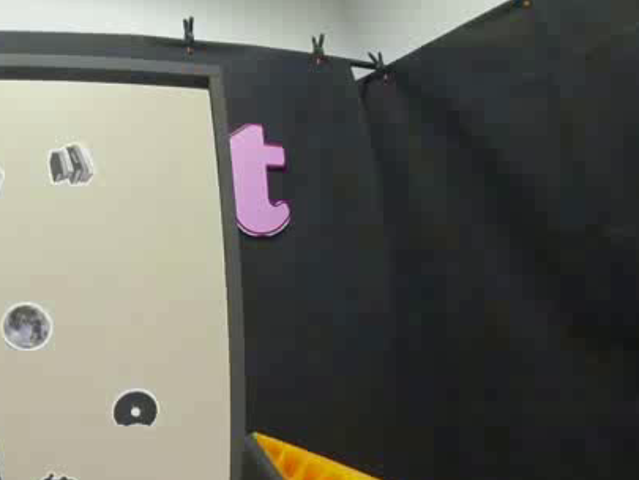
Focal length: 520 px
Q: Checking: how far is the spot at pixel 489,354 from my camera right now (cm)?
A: It's 110.1 centimetres away.
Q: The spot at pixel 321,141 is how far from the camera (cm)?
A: Looks like 123.8 centimetres.
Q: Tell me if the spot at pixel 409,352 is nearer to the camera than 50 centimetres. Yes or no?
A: No
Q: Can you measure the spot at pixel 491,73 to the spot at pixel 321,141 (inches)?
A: ~18.2 inches
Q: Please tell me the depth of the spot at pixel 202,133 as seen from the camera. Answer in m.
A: Estimated at 0.467 metres.
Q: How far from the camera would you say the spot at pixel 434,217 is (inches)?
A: It's about 48.9 inches away.
